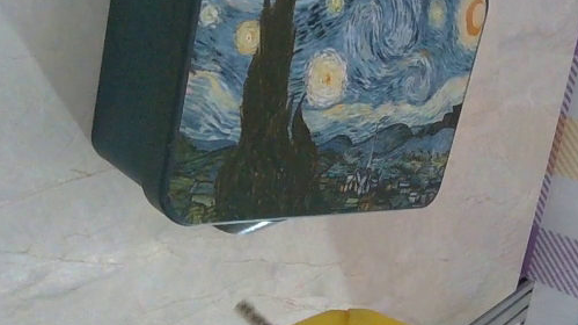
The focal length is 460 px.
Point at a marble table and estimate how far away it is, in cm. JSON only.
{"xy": [83, 265], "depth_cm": 20.8}
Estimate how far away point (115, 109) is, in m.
0.176
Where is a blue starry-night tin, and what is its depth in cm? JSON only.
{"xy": [329, 56], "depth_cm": 18.0}
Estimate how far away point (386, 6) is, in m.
0.194
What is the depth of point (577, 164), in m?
0.667
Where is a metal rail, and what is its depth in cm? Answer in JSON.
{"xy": [491, 317], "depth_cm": 62.6}
